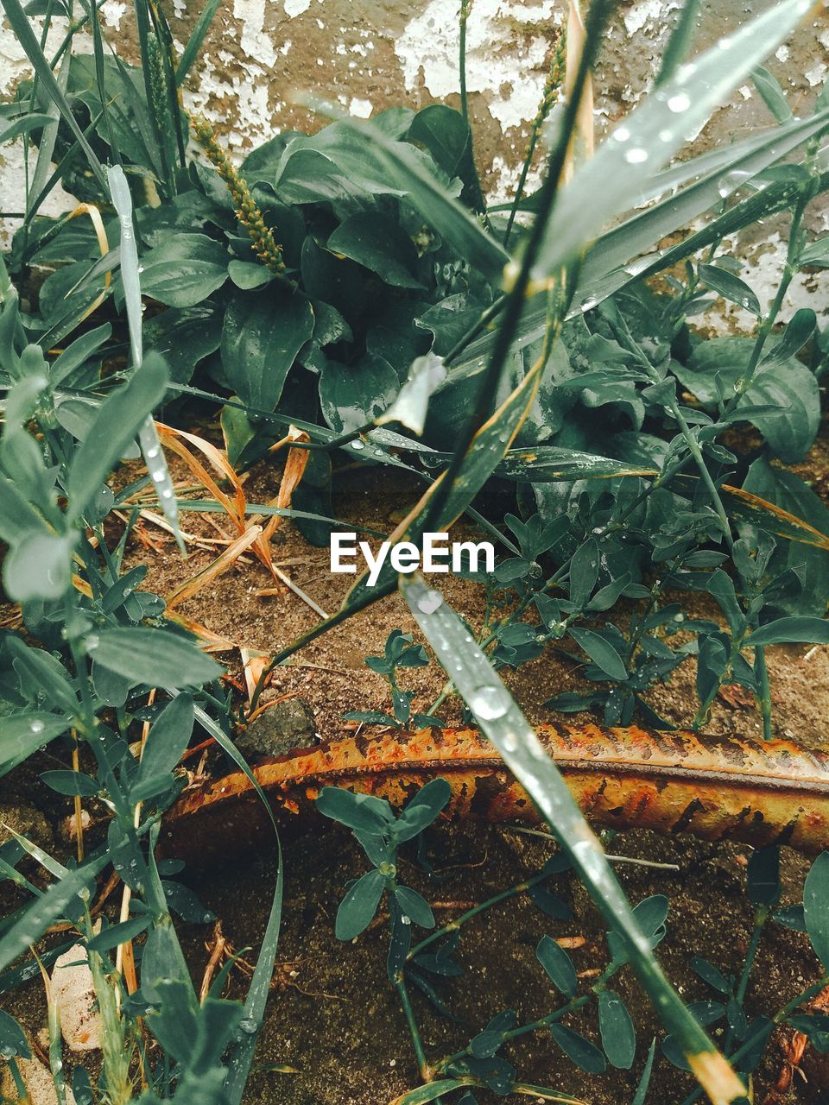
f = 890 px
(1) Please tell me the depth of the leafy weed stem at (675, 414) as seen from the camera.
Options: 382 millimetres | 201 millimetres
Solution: 382 millimetres
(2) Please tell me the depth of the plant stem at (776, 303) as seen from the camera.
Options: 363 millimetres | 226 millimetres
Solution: 363 millimetres
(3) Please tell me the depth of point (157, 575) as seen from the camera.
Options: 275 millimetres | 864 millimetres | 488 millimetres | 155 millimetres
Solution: 488 millimetres
